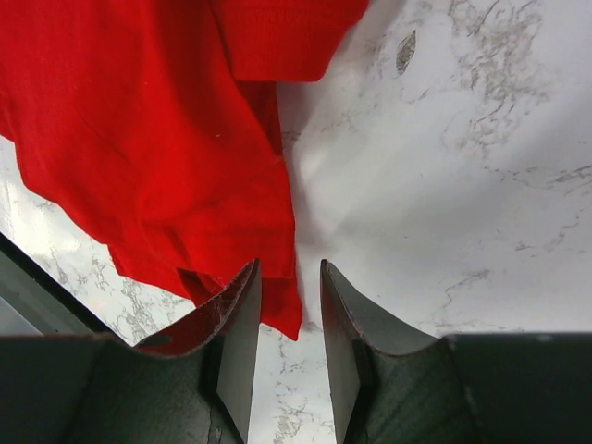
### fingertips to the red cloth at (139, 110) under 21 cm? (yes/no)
yes

